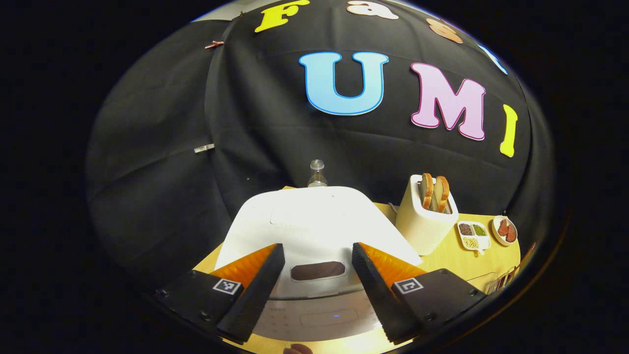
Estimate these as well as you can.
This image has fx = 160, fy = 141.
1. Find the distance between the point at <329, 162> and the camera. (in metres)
About 0.60 m
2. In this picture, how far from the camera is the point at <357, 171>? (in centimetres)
About 59 cm
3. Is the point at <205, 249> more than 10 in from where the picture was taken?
Yes
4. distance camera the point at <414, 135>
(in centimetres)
About 45 cm
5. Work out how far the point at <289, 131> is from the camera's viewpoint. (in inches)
About 23 in
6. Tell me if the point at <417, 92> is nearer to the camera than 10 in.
No
